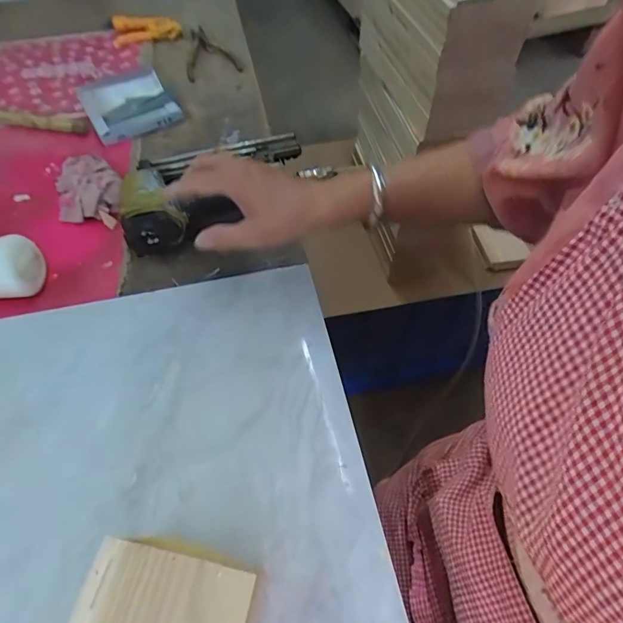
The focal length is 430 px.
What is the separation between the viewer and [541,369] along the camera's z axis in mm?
193

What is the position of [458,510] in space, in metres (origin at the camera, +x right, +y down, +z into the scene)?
(0.121, 0.165, 0.356)

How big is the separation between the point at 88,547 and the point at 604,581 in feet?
1.086

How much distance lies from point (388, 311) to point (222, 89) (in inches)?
18.93

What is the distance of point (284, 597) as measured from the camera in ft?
0.995

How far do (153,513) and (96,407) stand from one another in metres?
0.114

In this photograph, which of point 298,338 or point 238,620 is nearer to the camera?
point 238,620

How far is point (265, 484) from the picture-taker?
346 millimetres

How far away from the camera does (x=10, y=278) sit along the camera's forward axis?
0.451m

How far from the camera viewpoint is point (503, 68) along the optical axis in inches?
19.91

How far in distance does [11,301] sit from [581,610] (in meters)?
0.546

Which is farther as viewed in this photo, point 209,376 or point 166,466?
point 209,376

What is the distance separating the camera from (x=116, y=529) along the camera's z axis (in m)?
0.332

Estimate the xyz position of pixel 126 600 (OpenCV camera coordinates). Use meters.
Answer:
(-0.111, 0.173, 0.256)

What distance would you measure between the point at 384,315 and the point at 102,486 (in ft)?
1.917

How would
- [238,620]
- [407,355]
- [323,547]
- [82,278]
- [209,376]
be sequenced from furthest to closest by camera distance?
[407,355], [82,278], [209,376], [323,547], [238,620]

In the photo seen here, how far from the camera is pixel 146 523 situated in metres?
0.335

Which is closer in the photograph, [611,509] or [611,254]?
[611,509]

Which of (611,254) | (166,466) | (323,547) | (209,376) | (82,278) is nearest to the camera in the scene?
(611,254)

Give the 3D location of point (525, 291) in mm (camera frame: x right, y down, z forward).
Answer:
(111, -10, 223)

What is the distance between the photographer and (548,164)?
29.7cm

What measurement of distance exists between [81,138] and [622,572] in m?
0.740

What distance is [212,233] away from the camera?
40.0 cm
